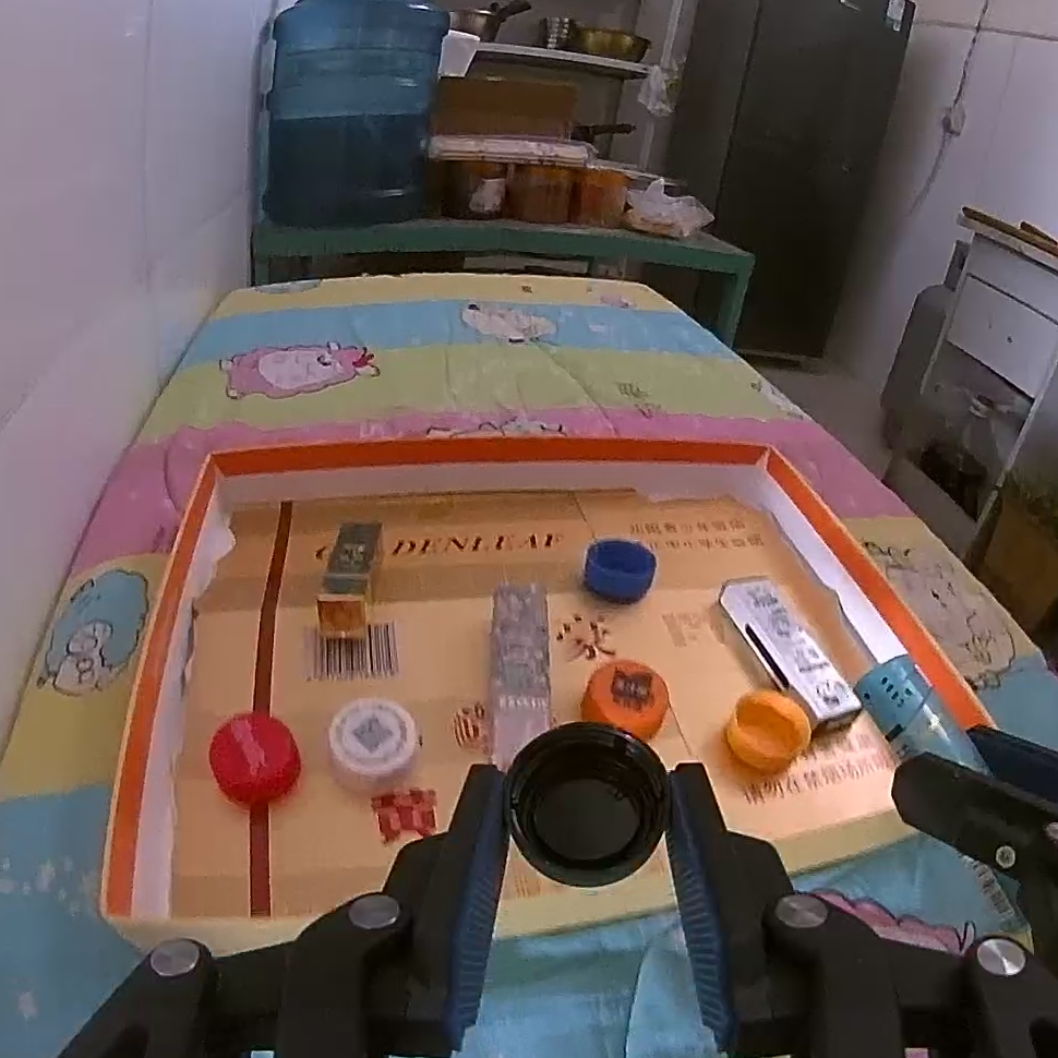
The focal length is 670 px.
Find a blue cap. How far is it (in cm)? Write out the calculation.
Position in the image: (617, 568)
Edges: (584, 566), (655, 575)
Size in the image = sqrt((655 - 584)^2 + (575 - 566)^2) = 72 px
True size: about 3.0 cm
Depth = focal length * true size / size in the image = 670 * 3.0 / 72 = 27.9 cm
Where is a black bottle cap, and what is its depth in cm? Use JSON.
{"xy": [587, 810], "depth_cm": 12.2}
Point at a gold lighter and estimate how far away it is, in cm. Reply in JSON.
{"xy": [350, 584], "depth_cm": 23.2}
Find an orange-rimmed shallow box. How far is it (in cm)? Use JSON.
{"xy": [487, 453], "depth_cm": 32.0}
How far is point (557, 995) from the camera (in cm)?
16.3
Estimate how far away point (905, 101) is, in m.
1.623
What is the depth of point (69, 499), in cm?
26.8
